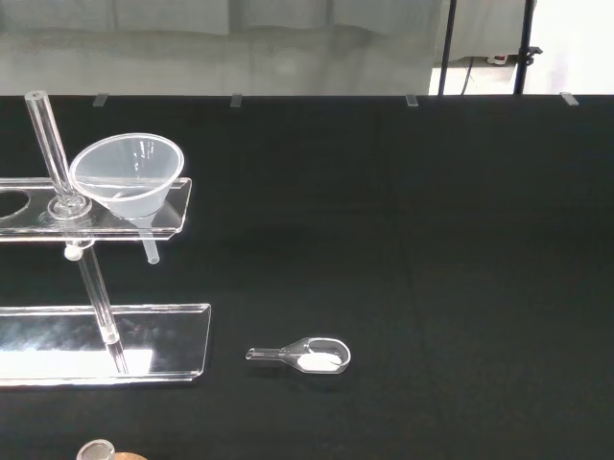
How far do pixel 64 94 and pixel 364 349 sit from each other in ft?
2.57

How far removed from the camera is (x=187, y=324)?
2.106 feet

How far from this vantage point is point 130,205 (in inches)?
18.22

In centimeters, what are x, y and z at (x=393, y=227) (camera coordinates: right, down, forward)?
(11.2, -0.5, 77.8)

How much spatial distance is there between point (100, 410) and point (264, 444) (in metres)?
0.16

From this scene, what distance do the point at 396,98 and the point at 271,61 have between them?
0.772 feet

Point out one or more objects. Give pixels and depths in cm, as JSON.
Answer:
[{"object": "funnel", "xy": [128, 175], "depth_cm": 52.5}, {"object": "stand", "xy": [59, 346], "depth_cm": 61.7}]

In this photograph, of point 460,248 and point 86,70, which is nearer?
point 460,248

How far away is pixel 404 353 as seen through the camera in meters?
0.62

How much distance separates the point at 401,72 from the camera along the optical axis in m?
1.09

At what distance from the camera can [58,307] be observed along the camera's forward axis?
65.8 cm

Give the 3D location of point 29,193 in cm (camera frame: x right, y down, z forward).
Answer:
(-24.3, -3.3, 51.4)

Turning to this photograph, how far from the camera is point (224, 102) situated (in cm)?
103.6

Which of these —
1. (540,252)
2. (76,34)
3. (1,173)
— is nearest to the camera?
(540,252)

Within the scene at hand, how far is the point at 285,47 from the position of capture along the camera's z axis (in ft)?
3.45

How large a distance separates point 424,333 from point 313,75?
0.61 meters

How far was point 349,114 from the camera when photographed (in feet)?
3.32

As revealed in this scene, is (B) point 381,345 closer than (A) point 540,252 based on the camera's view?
Yes
